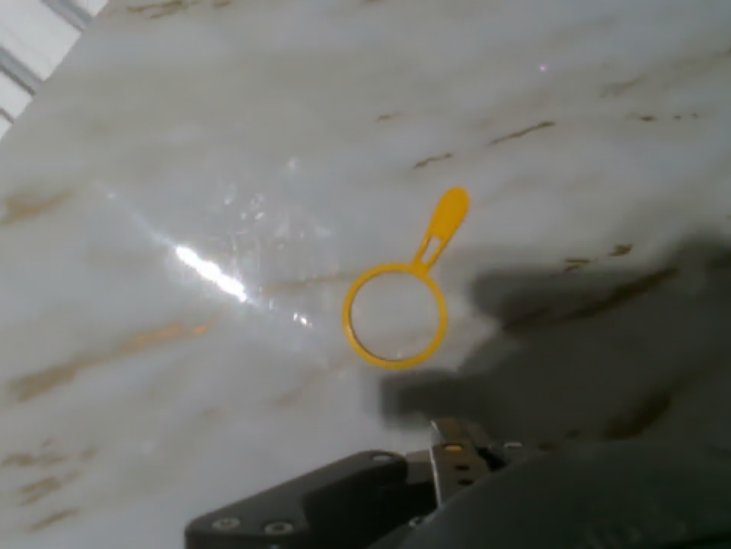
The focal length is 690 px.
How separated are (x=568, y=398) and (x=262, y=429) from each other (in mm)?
176

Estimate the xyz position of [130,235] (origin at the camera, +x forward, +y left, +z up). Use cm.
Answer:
(38.7, 13.4, 2.2)

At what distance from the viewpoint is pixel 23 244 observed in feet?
1.261

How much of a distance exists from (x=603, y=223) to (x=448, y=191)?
0.091m

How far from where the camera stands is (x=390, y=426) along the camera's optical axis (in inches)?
15.54

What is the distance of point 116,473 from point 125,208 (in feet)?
0.494

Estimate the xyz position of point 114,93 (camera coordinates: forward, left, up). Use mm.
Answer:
(386, 142, 102)

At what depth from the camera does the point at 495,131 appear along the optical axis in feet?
1.304

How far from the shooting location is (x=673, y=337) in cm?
40.3

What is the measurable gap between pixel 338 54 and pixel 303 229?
0.101 m

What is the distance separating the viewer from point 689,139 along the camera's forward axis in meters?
0.403

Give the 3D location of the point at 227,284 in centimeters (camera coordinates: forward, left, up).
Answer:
(39.0, 7.9, -0.6)

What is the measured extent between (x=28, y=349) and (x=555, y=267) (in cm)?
30.4

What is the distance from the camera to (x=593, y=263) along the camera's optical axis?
1.315 ft

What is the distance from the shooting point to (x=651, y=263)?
0.402 metres

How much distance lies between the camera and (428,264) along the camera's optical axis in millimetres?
395

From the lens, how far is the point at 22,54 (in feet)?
1.259

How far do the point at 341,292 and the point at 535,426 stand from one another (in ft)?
0.443
